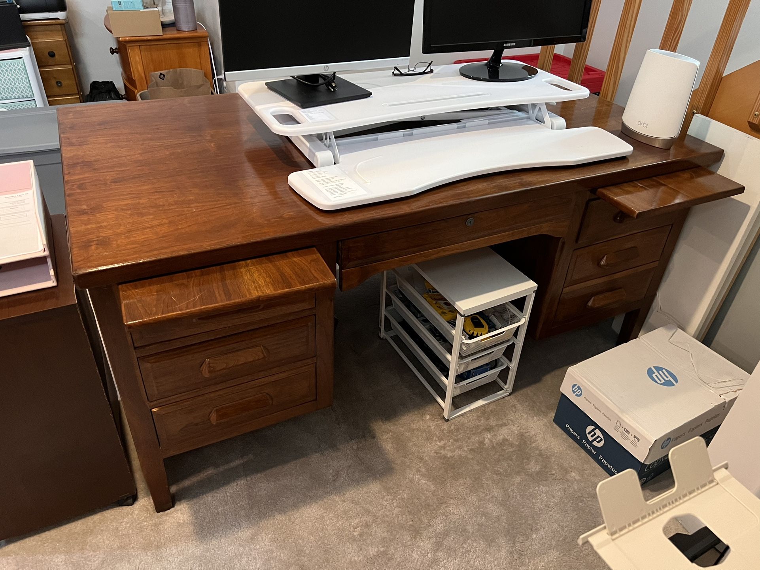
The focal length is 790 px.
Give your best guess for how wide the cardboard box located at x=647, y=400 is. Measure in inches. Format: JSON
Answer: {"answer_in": 12.1}
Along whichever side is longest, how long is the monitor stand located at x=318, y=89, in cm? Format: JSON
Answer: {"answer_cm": 23.3}
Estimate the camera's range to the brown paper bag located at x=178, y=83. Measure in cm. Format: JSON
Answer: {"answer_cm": 288.2}
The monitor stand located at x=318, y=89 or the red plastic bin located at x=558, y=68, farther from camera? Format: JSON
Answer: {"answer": "red plastic bin"}
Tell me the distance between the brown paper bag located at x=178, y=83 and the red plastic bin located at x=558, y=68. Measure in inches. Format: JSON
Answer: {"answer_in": 53.9}
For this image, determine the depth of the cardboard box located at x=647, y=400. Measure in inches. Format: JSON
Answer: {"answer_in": 71.6}
